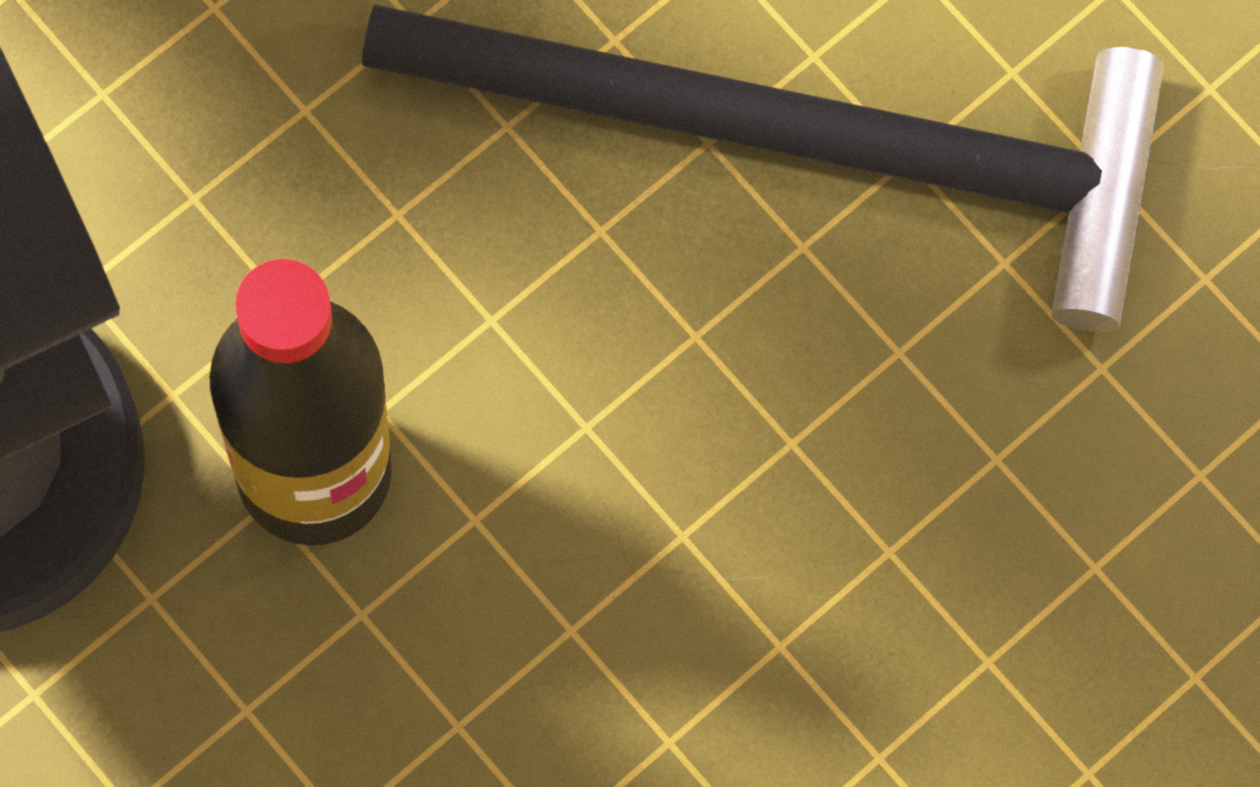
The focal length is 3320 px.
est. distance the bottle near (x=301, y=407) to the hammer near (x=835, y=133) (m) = 0.29
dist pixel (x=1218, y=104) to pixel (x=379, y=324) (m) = 0.35
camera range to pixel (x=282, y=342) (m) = 1.05
